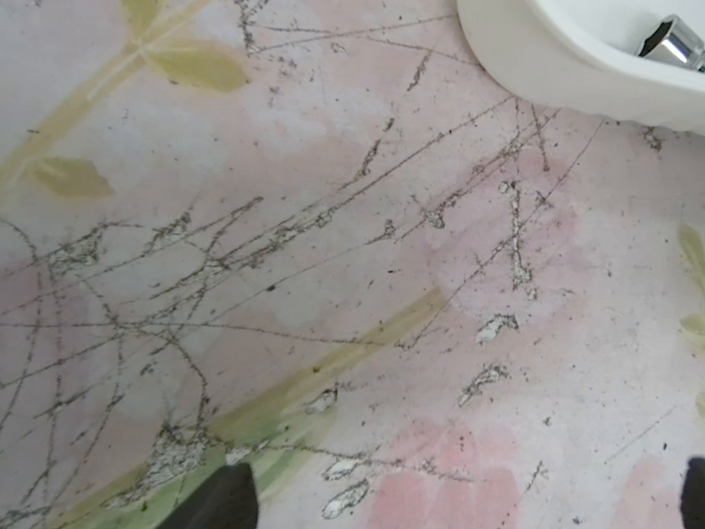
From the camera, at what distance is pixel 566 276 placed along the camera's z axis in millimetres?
199

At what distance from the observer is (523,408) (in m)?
0.192

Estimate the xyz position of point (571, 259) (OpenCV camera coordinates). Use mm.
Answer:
(90, -2, 199)

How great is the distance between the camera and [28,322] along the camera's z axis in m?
0.174

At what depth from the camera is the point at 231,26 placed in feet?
0.611

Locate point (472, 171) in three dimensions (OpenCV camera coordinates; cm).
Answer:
(4.8, -3.5, 19.6)

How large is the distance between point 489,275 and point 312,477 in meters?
0.087

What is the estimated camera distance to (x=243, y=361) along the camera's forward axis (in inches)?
7.12

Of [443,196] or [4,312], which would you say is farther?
[443,196]

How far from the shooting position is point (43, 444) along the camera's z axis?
0.173 meters

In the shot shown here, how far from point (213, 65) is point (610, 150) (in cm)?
16.1

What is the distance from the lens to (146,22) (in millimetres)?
182

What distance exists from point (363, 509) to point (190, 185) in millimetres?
114

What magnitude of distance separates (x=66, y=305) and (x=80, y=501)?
5.1 cm

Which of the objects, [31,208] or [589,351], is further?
[589,351]

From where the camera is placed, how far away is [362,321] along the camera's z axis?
18.7 centimetres

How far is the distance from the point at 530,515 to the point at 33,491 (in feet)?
0.503

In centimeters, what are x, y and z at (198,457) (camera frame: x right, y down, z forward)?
(-4.3, 5.3, 17.8)

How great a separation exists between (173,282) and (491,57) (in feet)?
0.424

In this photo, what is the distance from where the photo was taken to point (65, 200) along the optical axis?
0.579 feet
